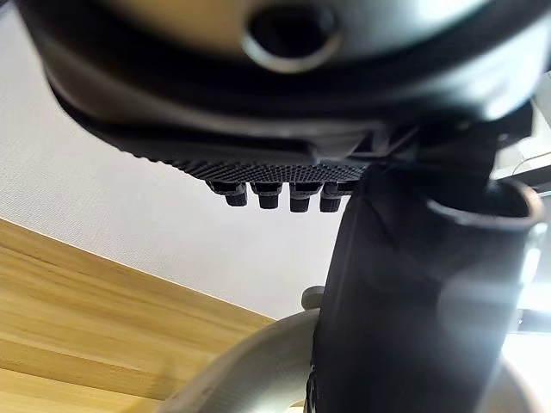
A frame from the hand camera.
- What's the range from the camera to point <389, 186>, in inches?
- about 2.1 inches
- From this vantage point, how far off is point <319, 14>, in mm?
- about 42 millimetres
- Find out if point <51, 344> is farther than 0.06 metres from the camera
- yes
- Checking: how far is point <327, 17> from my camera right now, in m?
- about 0.042 metres
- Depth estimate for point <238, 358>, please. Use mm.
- about 76 millimetres
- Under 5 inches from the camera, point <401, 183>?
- yes
